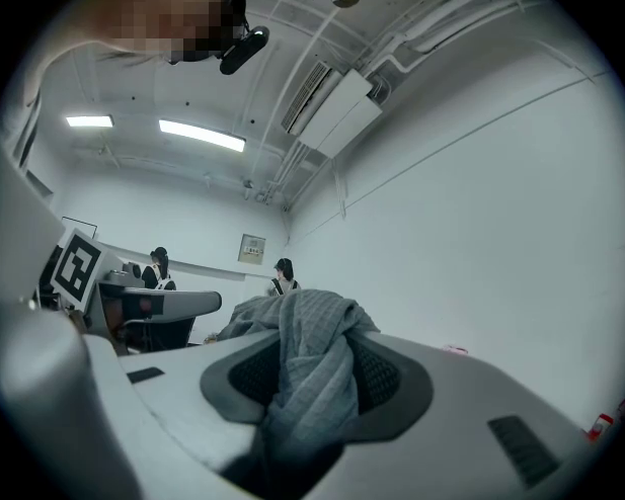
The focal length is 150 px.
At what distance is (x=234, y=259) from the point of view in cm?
278.0

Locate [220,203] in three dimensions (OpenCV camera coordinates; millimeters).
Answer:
(-1909, -956, 2835)

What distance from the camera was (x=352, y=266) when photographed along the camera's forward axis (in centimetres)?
149.6

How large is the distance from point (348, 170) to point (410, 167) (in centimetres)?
95.5

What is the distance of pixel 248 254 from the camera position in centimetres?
292.9

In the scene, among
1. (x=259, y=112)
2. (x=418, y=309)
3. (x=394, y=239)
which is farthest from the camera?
(x=259, y=112)

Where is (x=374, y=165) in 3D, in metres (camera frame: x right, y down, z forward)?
(0.669, -0.924, 1.474)

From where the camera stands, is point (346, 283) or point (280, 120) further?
point (280, 120)

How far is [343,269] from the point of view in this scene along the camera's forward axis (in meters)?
1.59

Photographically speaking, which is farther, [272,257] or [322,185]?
[272,257]

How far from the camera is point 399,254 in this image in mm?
1062

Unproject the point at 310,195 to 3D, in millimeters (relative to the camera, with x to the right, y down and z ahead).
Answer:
(-39, -1013, 2764)

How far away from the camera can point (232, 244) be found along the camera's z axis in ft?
9.24

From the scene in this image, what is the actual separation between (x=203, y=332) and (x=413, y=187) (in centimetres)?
363.2

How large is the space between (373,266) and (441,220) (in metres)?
0.65

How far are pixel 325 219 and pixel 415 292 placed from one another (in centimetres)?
151.3

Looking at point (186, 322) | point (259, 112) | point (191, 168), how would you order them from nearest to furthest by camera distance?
point (186, 322), point (259, 112), point (191, 168)

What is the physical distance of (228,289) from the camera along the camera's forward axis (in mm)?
2644

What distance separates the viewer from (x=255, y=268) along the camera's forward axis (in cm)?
293.5

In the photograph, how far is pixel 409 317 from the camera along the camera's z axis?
881mm

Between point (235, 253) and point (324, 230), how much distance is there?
1850mm

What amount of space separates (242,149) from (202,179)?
1615 mm

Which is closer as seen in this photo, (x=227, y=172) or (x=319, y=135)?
(x=319, y=135)
